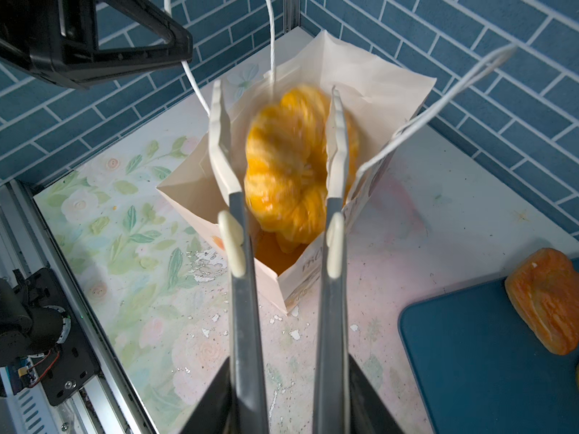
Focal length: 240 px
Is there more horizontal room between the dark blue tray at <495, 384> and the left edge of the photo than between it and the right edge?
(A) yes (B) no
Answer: (A)
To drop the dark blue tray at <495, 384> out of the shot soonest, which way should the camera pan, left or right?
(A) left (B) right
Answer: (A)
